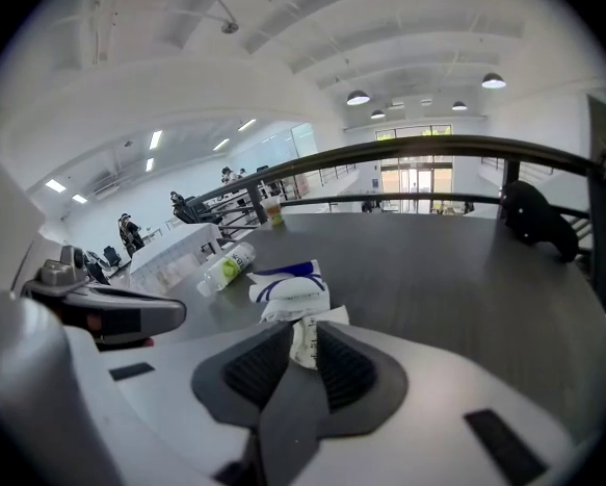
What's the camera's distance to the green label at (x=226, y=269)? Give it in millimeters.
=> 396 mm
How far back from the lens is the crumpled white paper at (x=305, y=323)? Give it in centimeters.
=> 22.3 cm
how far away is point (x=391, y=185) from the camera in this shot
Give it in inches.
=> 236.5 in
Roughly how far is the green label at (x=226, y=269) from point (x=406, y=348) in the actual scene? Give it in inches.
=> 16.6 in
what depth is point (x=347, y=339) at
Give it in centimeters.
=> 8.1 cm
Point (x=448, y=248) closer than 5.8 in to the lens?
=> no
